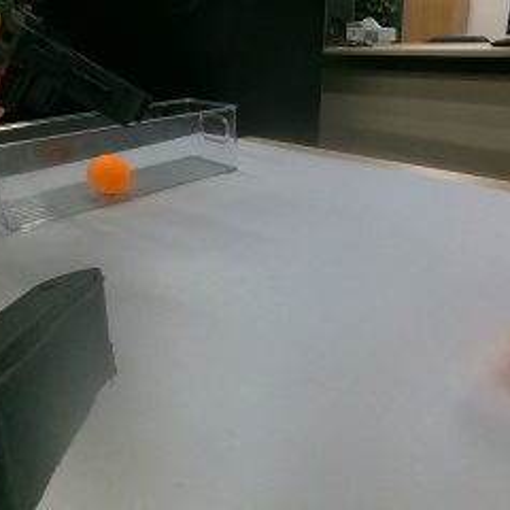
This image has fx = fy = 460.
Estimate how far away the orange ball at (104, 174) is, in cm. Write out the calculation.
Actual span ~ 3.8 cm
Edges: (88, 174), (130, 174)
Span in the image = 130 - 88 = 42 px
Depth = focal length * actual span / span in the image = 460 * 3.8 / 42 = 41.6 cm
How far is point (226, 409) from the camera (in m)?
0.199
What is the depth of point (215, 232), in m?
0.374
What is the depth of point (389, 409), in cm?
19.5
